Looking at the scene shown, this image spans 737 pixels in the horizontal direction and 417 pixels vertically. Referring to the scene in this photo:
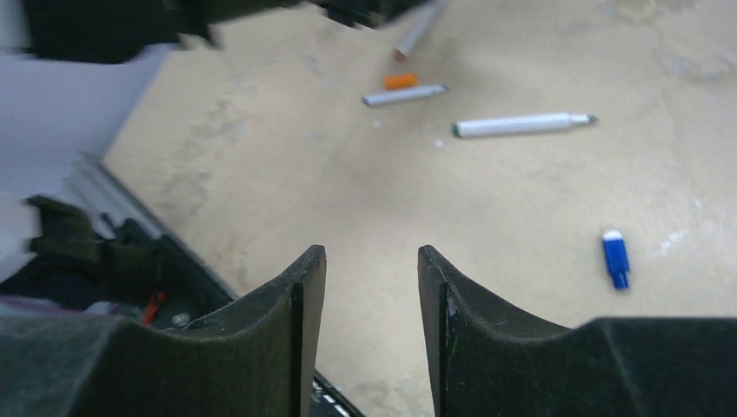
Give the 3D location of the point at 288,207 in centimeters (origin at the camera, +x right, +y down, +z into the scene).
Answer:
(-9.0, -0.7, 39.4)

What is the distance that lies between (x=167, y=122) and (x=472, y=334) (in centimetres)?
57.7

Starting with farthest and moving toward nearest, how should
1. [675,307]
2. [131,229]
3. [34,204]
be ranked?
[131,229] → [34,204] → [675,307]

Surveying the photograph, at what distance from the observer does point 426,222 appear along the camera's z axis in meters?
0.326

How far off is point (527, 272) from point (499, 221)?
0.146 feet

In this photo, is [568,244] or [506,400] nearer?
[506,400]

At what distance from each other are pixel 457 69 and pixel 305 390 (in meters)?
0.326

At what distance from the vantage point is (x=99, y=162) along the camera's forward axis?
1.890 feet

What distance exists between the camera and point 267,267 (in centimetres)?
38.5

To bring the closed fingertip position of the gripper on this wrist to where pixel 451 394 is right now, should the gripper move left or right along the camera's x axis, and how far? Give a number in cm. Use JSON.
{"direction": "right", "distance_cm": 1.9}

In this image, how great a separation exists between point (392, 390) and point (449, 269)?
224 millimetres

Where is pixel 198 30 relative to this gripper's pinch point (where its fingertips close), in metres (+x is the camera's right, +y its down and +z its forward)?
(-0.107, -0.128, 0.078)

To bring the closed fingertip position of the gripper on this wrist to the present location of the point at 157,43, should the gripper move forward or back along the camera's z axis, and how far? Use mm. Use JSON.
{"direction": "forward", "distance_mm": 70}

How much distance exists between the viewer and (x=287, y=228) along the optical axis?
38.7cm

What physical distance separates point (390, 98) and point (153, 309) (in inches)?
13.59

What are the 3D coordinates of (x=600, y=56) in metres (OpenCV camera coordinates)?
(0.182, -0.127, 0.301)

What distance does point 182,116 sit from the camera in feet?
1.695

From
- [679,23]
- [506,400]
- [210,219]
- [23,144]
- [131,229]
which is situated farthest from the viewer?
[23,144]

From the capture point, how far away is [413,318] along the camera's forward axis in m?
0.308

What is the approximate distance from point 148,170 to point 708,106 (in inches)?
23.88

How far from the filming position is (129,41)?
212 mm

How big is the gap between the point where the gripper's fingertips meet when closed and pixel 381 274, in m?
0.185

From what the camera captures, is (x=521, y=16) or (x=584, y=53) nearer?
(x=584, y=53)

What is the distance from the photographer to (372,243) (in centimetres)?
34.3

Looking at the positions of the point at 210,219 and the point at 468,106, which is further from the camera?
the point at 210,219

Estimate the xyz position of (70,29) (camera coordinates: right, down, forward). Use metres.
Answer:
(-0.161, -0.097, 0.196)

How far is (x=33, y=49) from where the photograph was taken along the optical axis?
195 mm
